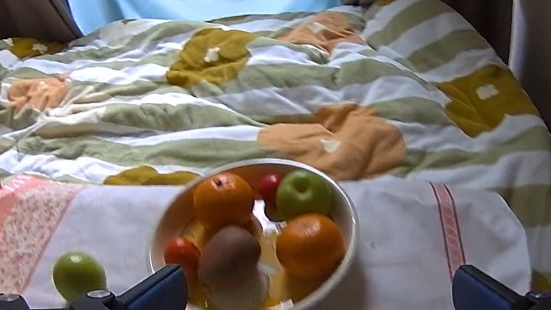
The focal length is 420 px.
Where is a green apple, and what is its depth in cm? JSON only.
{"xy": [303, 190], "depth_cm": 39.1}
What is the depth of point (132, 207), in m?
0.462
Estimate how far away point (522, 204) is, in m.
0.604
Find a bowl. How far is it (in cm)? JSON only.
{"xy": [178, 216], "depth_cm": 41.6}
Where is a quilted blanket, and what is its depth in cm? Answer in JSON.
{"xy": [393, 87], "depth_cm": 86.9}
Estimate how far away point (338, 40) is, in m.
1.143
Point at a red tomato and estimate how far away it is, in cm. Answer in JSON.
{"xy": [181, 251], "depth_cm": 35.6}
